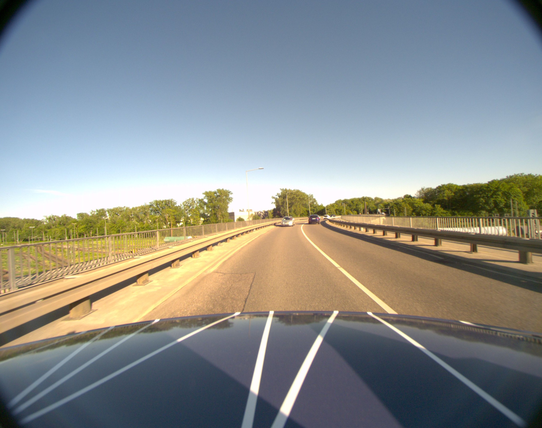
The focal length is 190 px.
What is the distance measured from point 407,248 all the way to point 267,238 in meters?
8.52

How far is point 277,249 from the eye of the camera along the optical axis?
922 centimetres

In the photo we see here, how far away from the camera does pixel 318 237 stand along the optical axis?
44.1 ft

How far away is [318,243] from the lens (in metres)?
10.5

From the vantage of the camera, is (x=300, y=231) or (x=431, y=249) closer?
(x=431, y=249)

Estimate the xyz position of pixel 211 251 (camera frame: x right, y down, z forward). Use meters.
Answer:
(-2.60, 1.50, 8.10)

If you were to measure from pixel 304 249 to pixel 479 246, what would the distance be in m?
5.77

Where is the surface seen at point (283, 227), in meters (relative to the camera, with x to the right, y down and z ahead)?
(1.51, 1.55, 26.24)

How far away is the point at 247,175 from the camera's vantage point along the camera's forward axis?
93.3ft

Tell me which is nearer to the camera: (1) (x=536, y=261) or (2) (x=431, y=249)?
(1) (x=536, y=261)

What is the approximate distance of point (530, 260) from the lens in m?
5.36

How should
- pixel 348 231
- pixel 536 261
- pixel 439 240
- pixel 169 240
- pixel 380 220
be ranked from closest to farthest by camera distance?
pixel 536 261
pixel 439 240
pixel 169 240
pixel 348 231
pixel 380 220

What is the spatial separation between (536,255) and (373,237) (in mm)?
7464

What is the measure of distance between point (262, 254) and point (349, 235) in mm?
8605

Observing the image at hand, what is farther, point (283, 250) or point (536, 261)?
point (283, 250)

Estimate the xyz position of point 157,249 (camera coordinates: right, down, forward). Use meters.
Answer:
(-6.41, 1.86, 10.61)

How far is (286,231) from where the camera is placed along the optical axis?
1946cm

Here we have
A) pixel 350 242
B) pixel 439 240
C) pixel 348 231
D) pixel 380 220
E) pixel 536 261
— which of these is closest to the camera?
pixel 536 261

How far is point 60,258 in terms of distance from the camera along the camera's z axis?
500cm

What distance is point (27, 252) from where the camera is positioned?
434cm

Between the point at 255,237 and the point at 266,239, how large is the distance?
139 cm

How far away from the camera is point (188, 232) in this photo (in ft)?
38.6

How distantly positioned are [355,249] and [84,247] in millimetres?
9792
